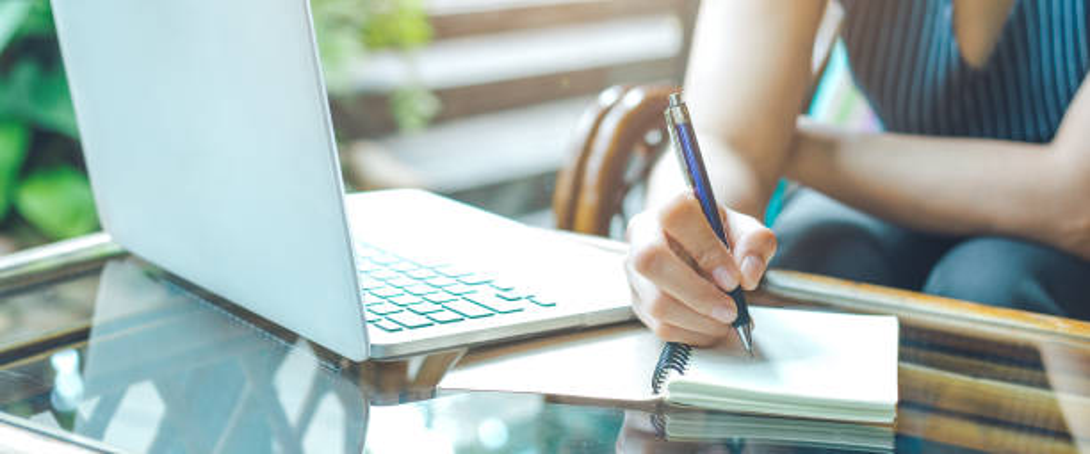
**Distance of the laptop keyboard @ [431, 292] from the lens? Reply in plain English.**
The range from the camera to the laptop keyboard @ [431, 292] is 746 millimetres.

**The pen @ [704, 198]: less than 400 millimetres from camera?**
nope

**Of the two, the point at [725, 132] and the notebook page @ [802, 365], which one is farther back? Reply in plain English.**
For the point at [725, 132] versus the notebook page @ [802, 365], the deeper object is the point at [725, 132].

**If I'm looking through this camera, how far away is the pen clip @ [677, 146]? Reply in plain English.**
Relative to the camera, the pen clip @ [677, 146] sits at a depth of 684 millimetres.

